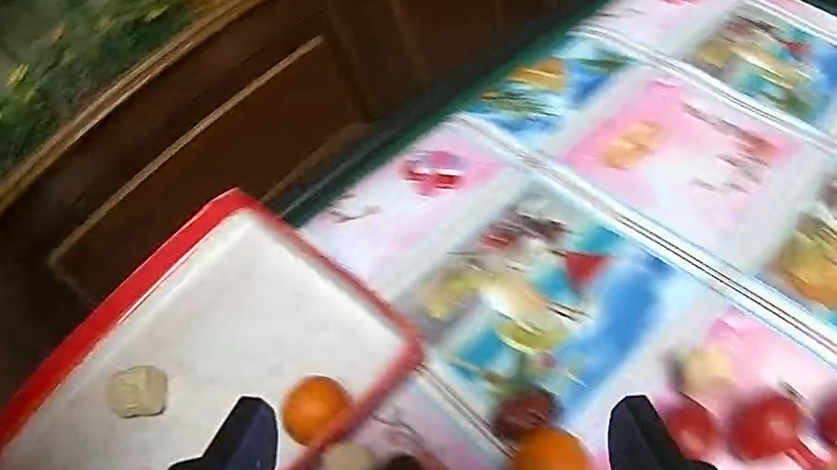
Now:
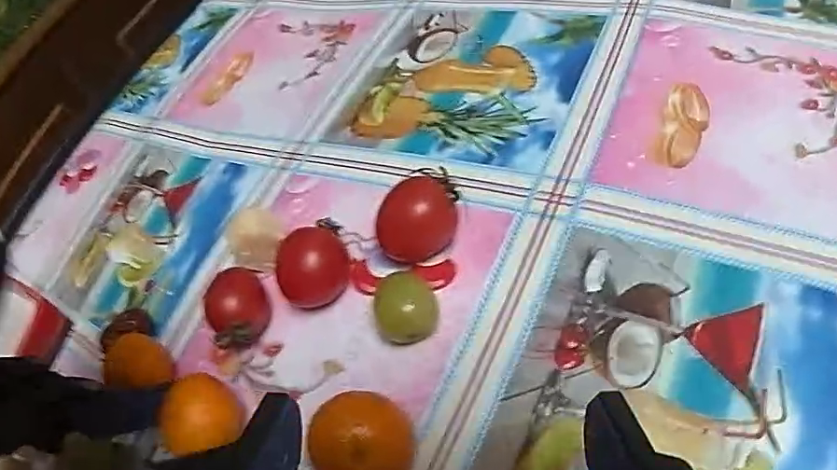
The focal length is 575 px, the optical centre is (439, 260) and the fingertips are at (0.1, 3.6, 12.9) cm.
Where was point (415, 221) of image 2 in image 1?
out of view
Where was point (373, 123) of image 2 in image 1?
[808, 281]
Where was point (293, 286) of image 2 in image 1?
[754, 442]
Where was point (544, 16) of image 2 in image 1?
out of view
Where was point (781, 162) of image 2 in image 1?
out of view
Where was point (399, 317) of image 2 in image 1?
out of view
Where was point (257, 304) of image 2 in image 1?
[706, 443]
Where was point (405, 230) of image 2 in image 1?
out of view
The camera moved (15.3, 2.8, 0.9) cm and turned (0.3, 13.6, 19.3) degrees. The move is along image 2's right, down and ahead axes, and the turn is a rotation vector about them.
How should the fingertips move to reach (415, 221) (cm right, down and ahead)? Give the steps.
Same point in image 1: out of view, so can't triangulate
Depth ≈ 21.1 cm
Right of the camera = (x - centre x) × depth / focal length = (415 - 439) × 21.1 / 575 = -0.9 cm
Down from the camera = (y - centre y) × depth / focal length = (221 - 260) × 21.1 / 575 = -1.4 cm
Offset = (right, down, depth) - fingertips = (-0.9, -1.4, 21.1) - (0.1, 3.6, 12.9) = (-1.0, -5.0, 8.2) cm
Would closing now pinch that exact spot? no
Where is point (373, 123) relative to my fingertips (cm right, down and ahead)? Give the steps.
Same point in image 1: (808, 281)
Lens distortion: too large to triangulate
Depth ≈ 28.5 cm
Right of the camera ≈ -3.4 cm
Down from the camera ≈ -7.0 cm
Offset = (right, down, depth) - fingertips = (-3.4, -7.0, 28.5) - (0.1, 3.6, 12.9) = (-3.5, -10.6, 15.6) cm
Would closing now pinch that exact spot? no
